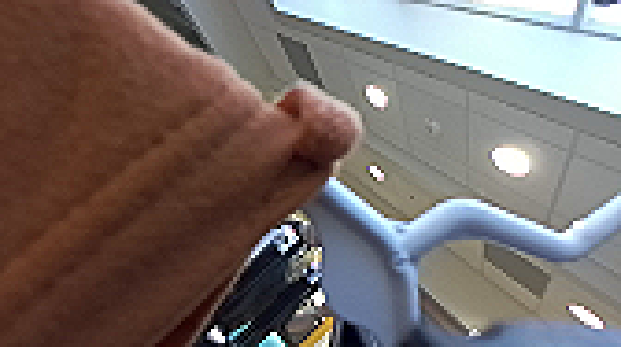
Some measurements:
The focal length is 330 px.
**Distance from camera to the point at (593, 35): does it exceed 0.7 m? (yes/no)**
yes

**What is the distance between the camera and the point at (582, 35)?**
1.55 m

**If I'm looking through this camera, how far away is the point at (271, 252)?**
1.24 m

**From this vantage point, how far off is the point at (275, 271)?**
1.26 m

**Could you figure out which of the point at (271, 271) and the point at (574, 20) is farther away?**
the point at (574, 20)

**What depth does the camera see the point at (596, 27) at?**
1.53 m

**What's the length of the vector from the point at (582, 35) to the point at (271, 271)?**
1.79 m

